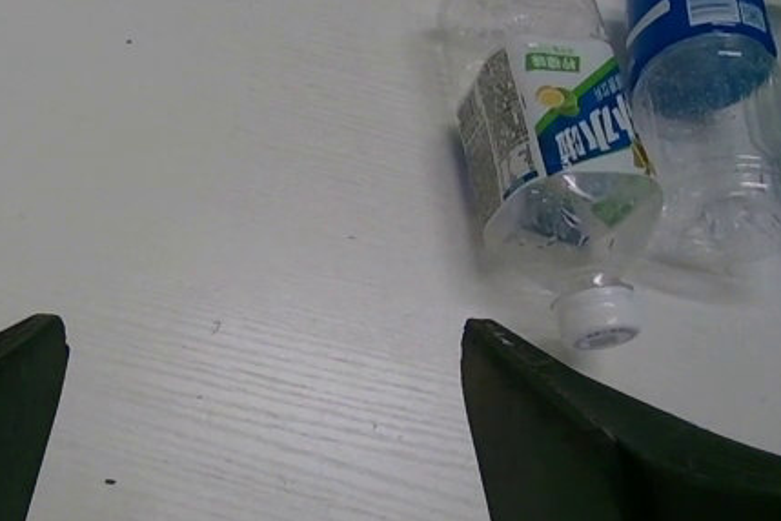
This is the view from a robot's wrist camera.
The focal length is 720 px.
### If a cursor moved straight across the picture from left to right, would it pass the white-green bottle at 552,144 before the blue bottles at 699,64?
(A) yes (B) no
(A)

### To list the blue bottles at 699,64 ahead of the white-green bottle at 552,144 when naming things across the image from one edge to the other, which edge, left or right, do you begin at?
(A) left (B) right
(B)

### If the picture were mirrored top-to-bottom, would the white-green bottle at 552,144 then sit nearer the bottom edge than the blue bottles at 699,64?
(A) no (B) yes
(A)

